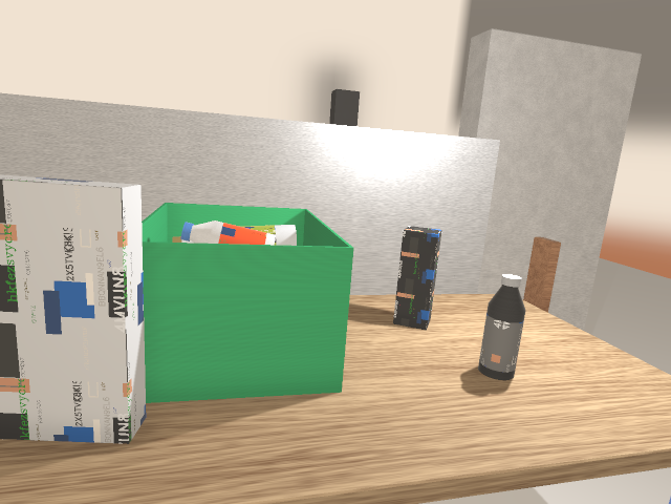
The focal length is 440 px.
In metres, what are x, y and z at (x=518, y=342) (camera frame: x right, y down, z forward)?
(0.300, 0.149, 0.717)

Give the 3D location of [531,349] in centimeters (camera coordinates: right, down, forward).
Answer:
(38.4, 19.1, 85.8)

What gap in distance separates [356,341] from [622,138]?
178.3 centimetres

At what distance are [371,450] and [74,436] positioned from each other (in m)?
0.343

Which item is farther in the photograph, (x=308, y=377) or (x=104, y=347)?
(x=308, y=377)

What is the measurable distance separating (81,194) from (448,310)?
829 millimetres

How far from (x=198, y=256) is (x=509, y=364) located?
1.702 feet

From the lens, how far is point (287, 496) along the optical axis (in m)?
0.446

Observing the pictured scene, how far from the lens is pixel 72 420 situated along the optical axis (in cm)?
49.5

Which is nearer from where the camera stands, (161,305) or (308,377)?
(161,305)

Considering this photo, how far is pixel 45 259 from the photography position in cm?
45.4

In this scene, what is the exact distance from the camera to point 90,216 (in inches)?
17.56

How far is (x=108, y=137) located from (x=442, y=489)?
1022mm

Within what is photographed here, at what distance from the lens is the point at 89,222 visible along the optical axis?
44.7 centimetres

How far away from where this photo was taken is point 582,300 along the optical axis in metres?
2.088

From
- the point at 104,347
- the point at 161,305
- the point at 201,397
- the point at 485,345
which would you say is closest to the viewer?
the point at 104,347

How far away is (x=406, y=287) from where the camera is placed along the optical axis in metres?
0.910

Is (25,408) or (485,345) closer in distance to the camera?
(25,408)

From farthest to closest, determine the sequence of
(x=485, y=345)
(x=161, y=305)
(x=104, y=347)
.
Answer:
(x=485, y=345) → (x=161, y=305) → (x=104, y=347)

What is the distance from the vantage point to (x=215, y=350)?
59.1 cm

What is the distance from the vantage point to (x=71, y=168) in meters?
1.043

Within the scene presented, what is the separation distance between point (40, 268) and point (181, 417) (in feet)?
0.814

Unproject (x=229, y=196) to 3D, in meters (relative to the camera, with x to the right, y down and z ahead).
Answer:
(-0.280, -0.145, 1.148)
